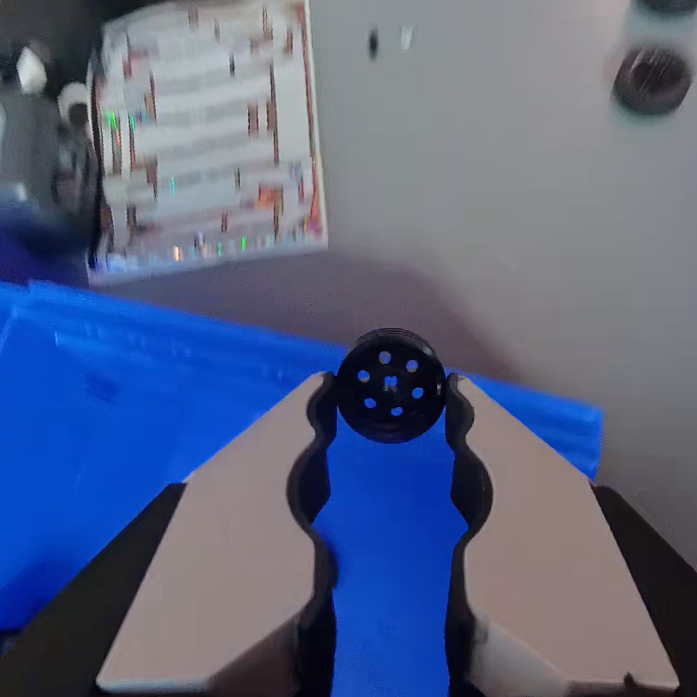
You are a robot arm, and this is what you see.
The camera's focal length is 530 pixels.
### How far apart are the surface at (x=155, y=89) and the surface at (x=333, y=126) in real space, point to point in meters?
The distance is about 0.133 m.

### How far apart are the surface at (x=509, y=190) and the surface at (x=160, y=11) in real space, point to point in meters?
The distance is about 0.294 m.

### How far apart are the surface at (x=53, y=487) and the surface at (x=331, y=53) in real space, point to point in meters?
The distance is about 0.334 m.

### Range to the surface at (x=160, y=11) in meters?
The depth is 0.444 m.

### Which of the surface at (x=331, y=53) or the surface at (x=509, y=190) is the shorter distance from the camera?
Looks like the surface at (x=509, y=190).

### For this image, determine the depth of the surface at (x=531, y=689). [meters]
Roughly 0.058 m.

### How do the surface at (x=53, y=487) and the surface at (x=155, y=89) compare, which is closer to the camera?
The surface at (x=53, y=487) sits closer.

